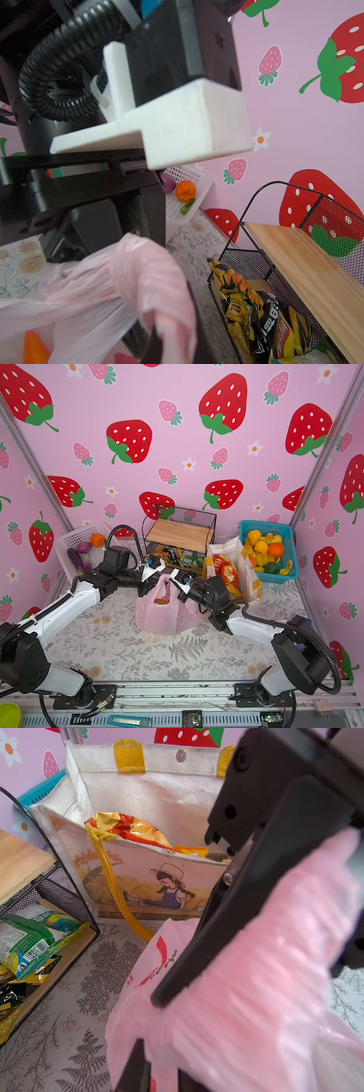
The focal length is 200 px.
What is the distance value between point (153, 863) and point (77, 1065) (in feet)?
0.887

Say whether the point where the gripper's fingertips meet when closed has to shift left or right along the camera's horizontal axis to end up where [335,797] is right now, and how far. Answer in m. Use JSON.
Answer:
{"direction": "right", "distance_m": 0.054}

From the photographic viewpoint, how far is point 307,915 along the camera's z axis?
0.187 ft

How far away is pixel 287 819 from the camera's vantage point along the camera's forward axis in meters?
0.066

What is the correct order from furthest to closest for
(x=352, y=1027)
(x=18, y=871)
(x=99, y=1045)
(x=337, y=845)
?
(x=352, y=1027), (x=99, y=1045), (x=18, y=871), (x=337, y=845)

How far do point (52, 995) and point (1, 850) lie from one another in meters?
0.210

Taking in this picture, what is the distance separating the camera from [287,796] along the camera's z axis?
6.7cm

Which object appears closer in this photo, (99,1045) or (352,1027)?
(99,1045)

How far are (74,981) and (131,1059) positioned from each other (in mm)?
306

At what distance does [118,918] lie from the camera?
391 mm

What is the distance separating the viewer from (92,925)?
0.353m

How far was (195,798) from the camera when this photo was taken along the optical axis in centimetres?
32.1

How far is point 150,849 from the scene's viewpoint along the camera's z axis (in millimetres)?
215

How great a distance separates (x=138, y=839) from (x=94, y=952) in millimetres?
201

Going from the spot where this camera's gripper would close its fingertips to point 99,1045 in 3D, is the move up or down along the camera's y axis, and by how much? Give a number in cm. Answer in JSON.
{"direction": "down", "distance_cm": 12.3}

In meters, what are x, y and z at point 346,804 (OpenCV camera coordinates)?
(0.049, -0.029, 0.066)

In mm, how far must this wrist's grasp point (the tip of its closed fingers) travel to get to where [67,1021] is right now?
274

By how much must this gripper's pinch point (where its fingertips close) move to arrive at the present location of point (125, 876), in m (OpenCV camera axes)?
(-0.070, -0.097, 0.182)

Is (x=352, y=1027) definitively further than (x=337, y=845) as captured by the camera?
Yes

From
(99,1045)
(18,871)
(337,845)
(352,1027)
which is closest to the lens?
(337,845)

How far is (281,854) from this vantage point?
64 mm

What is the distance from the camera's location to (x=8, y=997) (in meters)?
0.241

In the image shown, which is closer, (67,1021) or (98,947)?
(67,1021)

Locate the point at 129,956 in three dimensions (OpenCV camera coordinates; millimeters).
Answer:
(-94, 78, 350)

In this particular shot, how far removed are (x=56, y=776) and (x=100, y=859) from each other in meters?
0.515

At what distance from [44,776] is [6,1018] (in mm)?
572

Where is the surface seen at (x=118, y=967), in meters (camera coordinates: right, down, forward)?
(-0.110, 0.093, 0.338)
